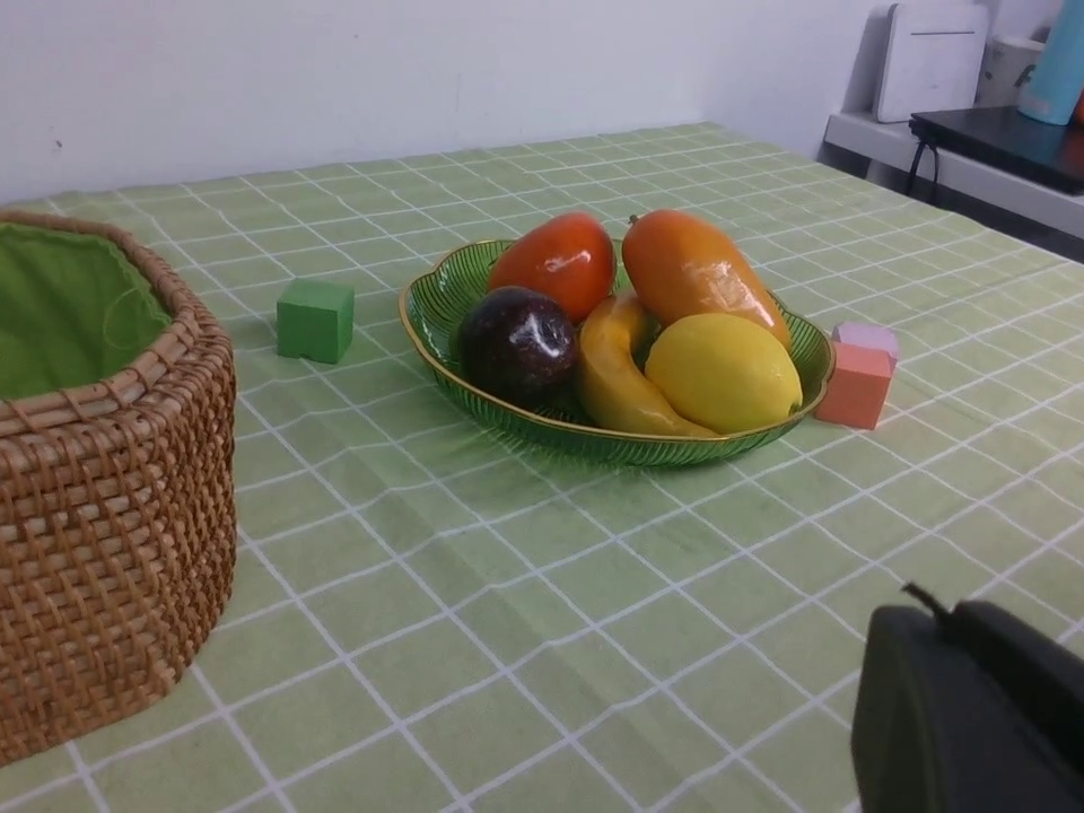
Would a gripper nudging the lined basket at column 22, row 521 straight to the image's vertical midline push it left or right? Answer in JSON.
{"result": "right"}
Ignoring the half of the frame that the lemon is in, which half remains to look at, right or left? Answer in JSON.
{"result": "left"}
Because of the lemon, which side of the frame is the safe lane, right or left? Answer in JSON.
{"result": "left"}
